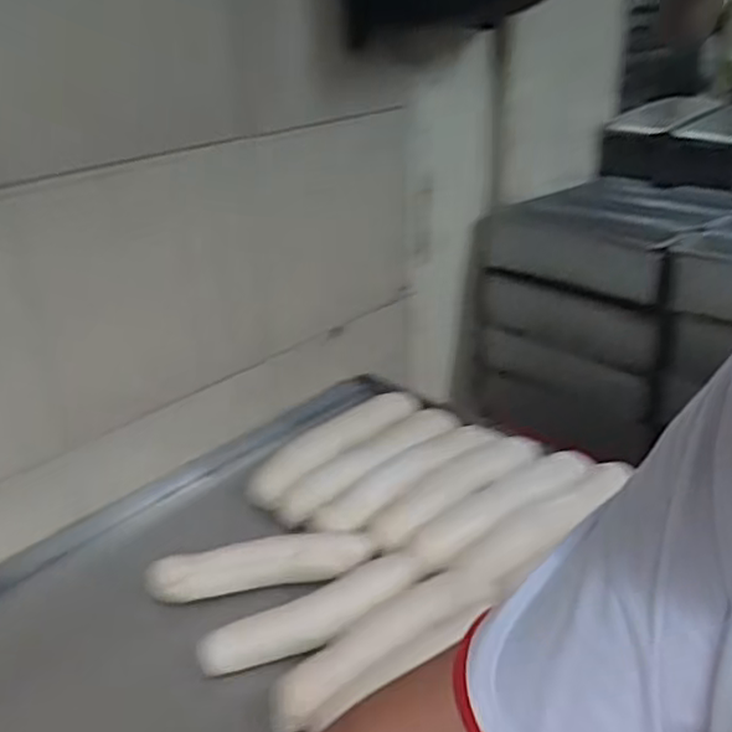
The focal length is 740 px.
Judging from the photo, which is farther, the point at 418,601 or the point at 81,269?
the point at 81,269

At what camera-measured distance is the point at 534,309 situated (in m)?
1.294

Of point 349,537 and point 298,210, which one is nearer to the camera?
point 349,537

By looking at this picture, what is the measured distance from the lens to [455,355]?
133.2cm

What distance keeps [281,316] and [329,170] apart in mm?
220

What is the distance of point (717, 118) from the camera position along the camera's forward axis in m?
1.620

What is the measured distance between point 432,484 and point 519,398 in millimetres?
466

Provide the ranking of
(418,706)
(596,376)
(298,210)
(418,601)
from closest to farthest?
(418,706) < (418,601) < (298,210) < (596,376)

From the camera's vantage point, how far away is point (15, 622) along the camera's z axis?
0.804 m

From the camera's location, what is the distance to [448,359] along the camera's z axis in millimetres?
1326

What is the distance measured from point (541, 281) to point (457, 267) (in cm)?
15.4

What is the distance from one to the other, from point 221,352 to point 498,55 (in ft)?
2.306

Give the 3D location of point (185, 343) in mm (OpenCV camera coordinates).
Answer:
(-250, -32, 1035)

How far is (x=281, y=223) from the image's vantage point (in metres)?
1.057

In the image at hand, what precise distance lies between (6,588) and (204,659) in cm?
26.4

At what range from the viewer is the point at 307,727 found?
642 mm

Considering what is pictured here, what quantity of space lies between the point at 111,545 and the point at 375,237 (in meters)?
0.593

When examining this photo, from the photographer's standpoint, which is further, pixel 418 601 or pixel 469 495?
pixel 469 495

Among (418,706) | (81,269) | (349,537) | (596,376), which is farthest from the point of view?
(596,376)

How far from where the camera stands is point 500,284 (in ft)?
4.253

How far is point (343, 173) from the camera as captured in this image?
107.7 centimetres

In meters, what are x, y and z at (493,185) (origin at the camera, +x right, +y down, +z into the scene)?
(0.238, -0.338, 1.381)

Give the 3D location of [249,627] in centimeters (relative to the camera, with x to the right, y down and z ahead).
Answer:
(-11.1, 25.1, 71.8)
